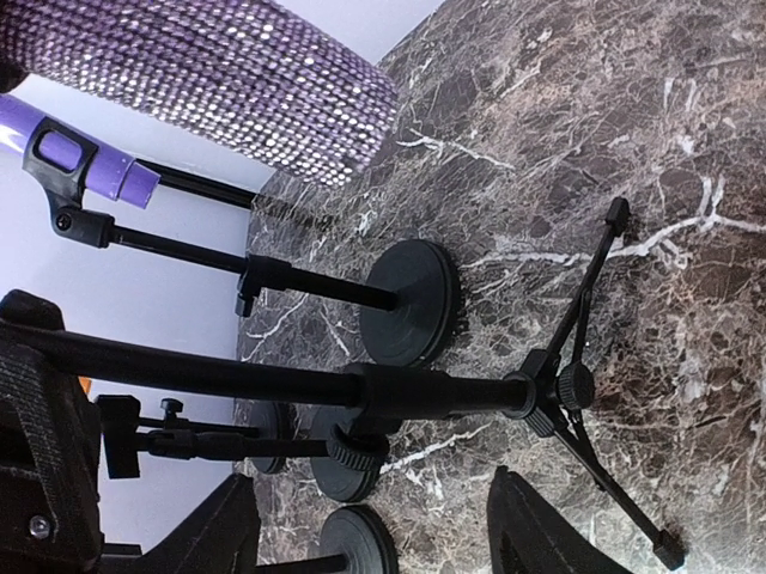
<question>Suppose the image is mirrored so that its left and right trade places. Is the microphone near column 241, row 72 then on the right or left side?</question>
<answer>Right.</answer>
<question>Is the microphone closest to the right or left edge of the photo?</question>
<answer>Left.</answer>
<question>Which of the microphone or the round black knob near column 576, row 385 would a ball rolled straight from the camera at constant speed take longer to hit, if aimed at each in turn?</question>
<answer>The round black knob.</answer>
<question>Suppose the round black knob and the microphone traded spots. Would the round black knob then be nearer the camera than the microphone?</question>
<answer>Yes.</answer>
<question>Zoomed in at the top of this image and scrolling down, which of the round black knob or the microphone comes into view first?</question>
<answer>The microphone.</answer>
